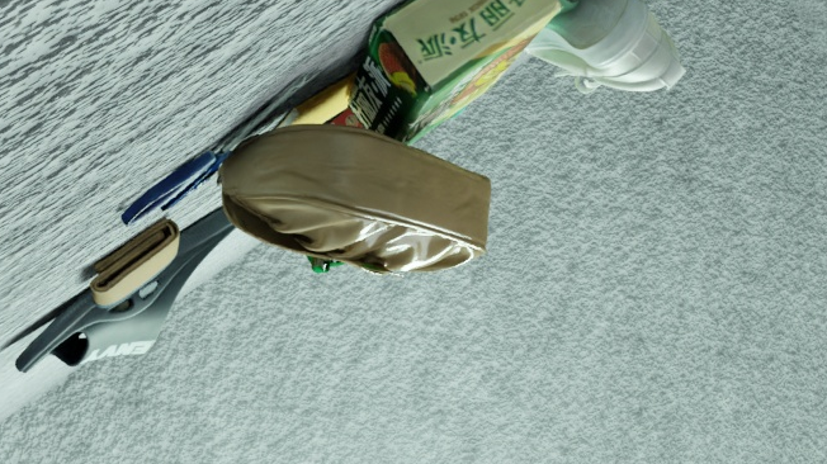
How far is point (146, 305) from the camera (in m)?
1.154
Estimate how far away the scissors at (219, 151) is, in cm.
79.8
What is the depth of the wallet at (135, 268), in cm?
102.6
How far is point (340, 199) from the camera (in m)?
0.815
